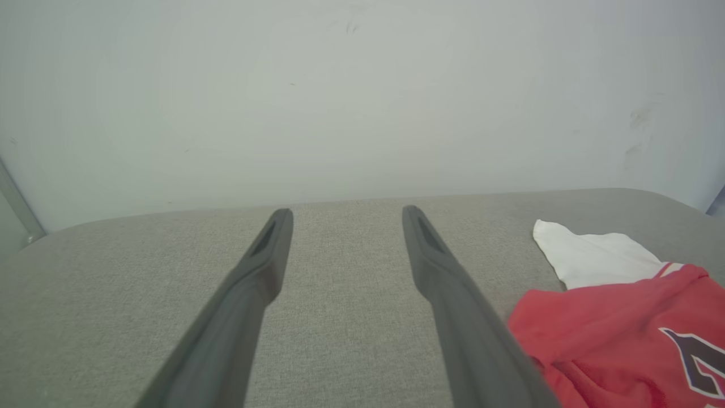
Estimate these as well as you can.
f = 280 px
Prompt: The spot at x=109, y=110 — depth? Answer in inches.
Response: 18 in

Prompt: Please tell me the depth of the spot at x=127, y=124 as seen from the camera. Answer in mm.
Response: 484 mm

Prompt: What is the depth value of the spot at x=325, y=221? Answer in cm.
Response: 38 cm

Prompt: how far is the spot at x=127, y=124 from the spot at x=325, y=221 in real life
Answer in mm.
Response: 415 mm

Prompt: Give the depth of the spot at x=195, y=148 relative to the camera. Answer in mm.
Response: 521 mm

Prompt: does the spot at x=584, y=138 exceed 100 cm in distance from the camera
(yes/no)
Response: No

